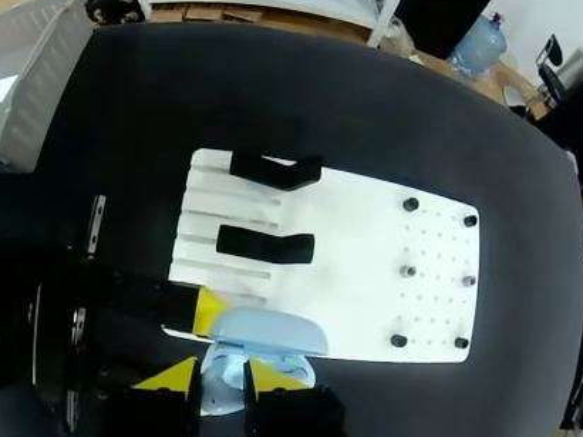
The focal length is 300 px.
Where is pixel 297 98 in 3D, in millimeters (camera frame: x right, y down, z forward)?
(10, -118, 282)

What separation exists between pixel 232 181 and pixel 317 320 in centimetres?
13.3

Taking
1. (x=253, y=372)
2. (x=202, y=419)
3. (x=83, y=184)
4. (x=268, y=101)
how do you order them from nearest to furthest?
(x=253, y=372), (x=202, y=419), (x=83, y=184), (x=268, y=101)

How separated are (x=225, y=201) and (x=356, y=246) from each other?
0.115 meters

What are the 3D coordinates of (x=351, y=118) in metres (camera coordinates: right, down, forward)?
(0.063, -0.100, 0.287)

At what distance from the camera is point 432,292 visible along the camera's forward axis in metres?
0.255

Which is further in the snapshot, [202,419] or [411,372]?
[411,372]

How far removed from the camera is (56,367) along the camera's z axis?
0.318 ft

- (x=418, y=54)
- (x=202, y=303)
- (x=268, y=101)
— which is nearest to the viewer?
(x=202, y=303)

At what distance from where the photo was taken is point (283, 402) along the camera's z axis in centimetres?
7.8

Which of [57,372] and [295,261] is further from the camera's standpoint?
[295,261]

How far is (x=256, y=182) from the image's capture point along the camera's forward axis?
0.237 meters

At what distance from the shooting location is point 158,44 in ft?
0.911

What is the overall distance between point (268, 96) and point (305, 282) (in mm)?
178

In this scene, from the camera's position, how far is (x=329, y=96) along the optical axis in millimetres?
290

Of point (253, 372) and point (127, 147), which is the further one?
point (127, 147)

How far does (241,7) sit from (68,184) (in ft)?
4.612

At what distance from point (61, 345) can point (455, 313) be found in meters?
0.315

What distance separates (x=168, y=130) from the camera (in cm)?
25.2

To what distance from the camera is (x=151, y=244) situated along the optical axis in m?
0.225

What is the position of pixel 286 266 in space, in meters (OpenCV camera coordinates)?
(-0.004, 0.038, 0.235)

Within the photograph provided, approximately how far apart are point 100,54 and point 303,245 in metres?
0.318

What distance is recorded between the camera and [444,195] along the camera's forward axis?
0.941 feet
